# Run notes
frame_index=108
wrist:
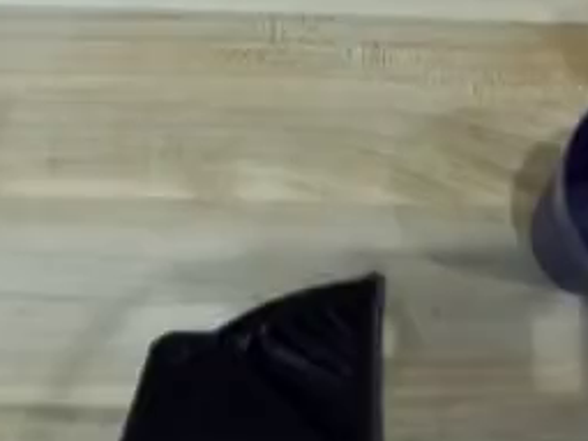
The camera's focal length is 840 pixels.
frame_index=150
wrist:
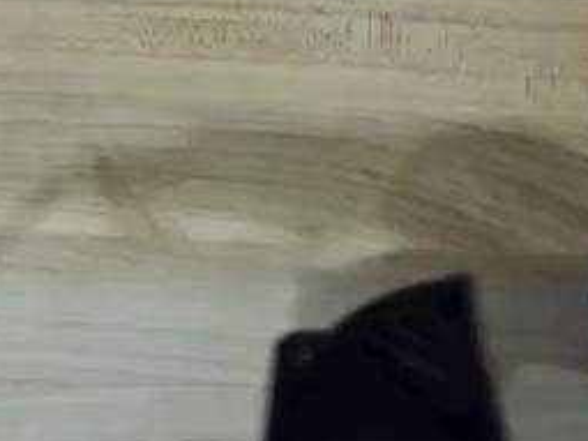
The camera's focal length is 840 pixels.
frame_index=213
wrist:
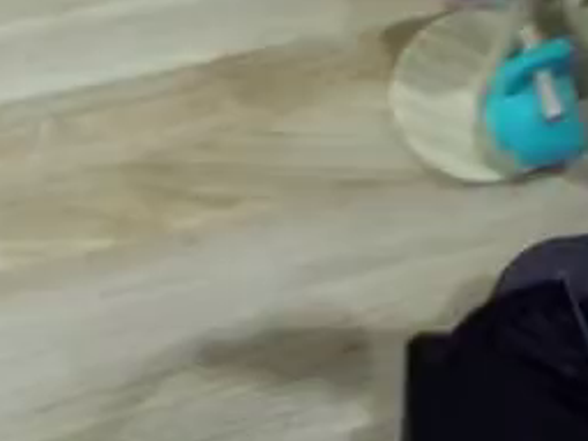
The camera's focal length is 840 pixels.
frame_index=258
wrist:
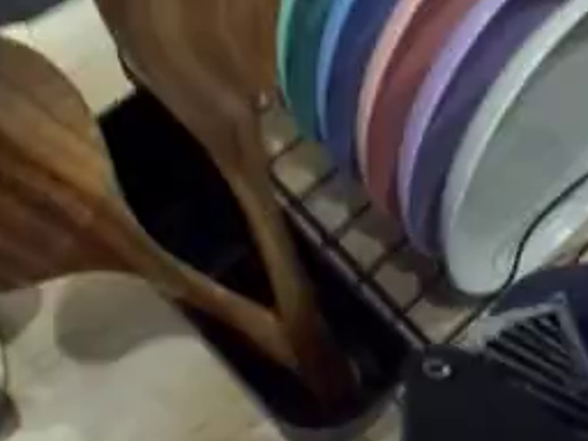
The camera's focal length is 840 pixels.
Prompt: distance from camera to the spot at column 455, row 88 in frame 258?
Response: 0.331 meters

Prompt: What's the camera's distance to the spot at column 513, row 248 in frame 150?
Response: 0.270 meters

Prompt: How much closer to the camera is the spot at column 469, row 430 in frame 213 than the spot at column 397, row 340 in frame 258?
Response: 0.174 meters

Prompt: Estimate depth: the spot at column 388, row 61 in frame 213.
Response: 0.474 meters

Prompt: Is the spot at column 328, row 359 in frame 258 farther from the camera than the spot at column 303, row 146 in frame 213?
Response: no

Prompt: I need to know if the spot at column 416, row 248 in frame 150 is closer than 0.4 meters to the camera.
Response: yes

